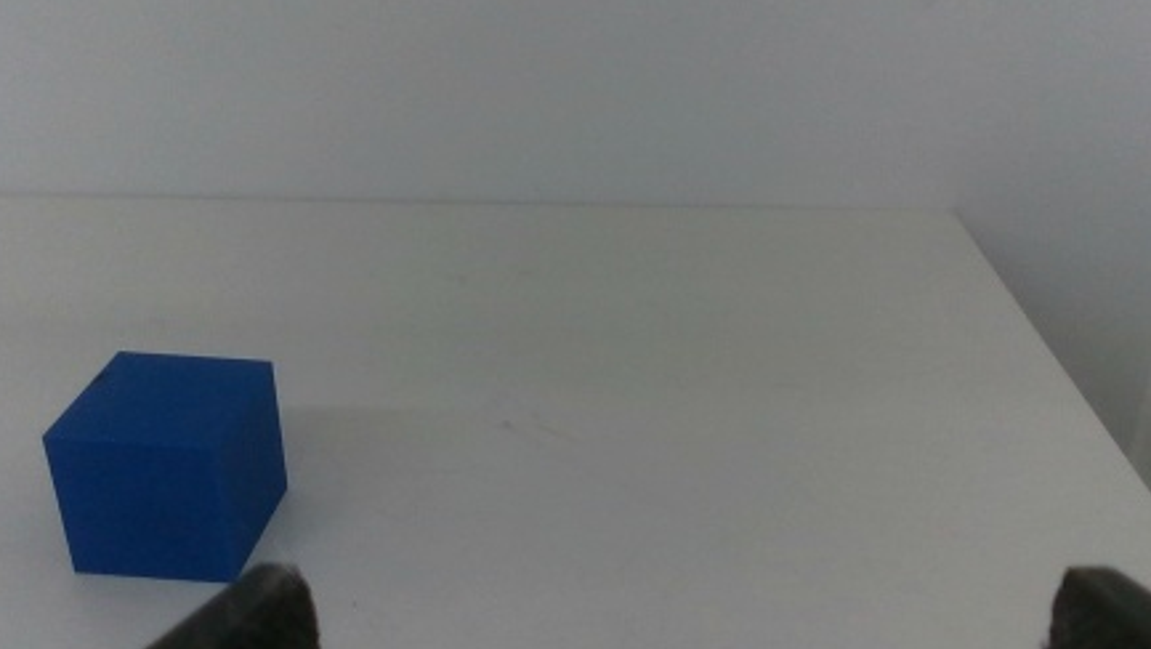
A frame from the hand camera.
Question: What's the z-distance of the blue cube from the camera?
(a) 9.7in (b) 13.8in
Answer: b

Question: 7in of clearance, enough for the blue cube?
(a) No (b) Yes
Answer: b

